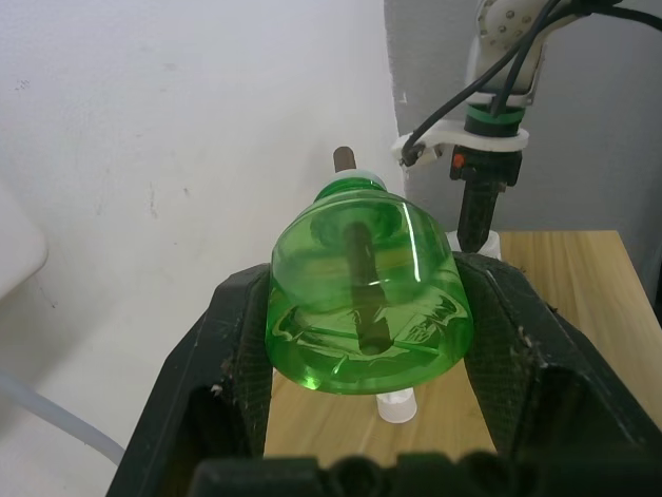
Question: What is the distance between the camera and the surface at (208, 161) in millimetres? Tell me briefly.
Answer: About 371 millimetres from the camera.

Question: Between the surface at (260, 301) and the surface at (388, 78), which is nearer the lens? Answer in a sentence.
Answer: The surface at (260, 301) sits closer.

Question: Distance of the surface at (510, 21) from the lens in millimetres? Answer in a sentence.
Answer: That's 294 millimetres.

